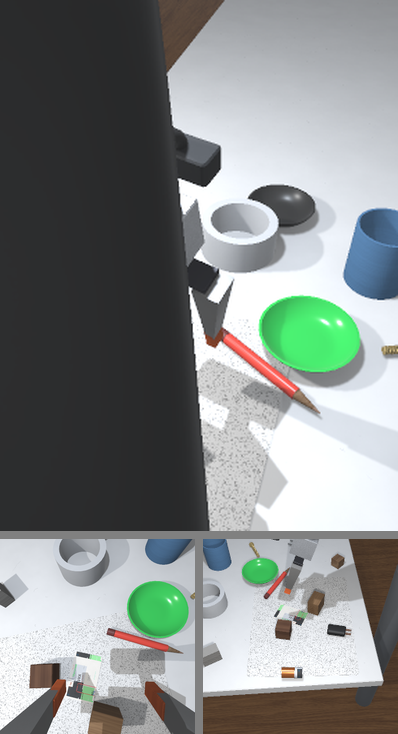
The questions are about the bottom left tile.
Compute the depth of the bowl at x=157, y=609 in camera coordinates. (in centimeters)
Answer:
25.0 centimeters
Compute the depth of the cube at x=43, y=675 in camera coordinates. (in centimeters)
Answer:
19.9 centimeters
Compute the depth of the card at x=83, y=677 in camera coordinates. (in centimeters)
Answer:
23.2 centimeters
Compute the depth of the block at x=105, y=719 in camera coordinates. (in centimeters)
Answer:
18.1 centimeters
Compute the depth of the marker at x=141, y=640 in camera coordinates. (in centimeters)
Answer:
23.0 centimeters
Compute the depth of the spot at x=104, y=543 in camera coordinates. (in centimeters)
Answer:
22.9 centimeters
